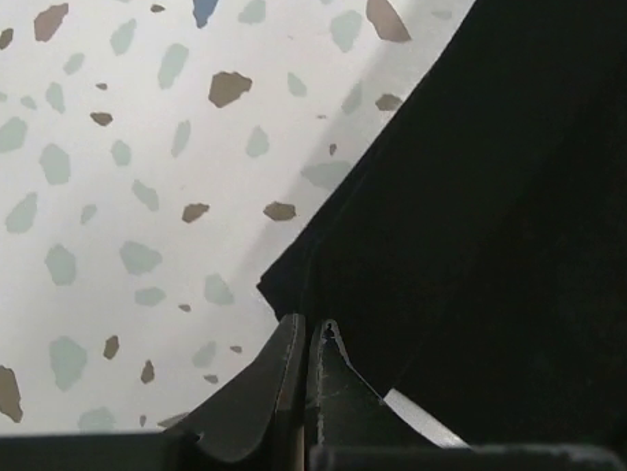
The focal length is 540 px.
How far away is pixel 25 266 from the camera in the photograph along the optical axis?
0.248 m

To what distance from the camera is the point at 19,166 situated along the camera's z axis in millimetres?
248

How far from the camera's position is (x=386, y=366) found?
0.539ft

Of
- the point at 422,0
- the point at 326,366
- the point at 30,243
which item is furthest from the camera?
the point at 30,243

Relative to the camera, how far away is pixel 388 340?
0.164 m

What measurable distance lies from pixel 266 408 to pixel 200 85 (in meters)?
0.182

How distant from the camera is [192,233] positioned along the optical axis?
23.7 centimetres

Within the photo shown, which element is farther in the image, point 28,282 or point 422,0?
point 28,282

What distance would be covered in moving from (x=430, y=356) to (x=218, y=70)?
15.0 centimetres

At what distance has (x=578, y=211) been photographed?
0.193 m

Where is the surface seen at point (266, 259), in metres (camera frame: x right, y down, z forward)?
(-0.020, 0.010, 0.233)

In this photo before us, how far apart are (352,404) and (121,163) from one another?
0.624ft

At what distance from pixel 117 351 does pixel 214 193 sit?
0.083 m

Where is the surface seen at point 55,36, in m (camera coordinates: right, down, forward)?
(-0.116, -0.090, 0.246)

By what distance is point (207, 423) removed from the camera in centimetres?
7.8

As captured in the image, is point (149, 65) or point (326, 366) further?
point (149, 65)

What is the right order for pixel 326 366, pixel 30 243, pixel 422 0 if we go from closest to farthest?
pixel 326 366 < pixel 422 0 < pixel 30 243

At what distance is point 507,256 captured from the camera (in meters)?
0.197

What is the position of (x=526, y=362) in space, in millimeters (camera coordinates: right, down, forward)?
(81, 48, 198)

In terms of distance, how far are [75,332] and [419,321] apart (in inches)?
6.37

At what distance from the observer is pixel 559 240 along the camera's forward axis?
19.4 centimetres

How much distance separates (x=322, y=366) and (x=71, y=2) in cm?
22.1
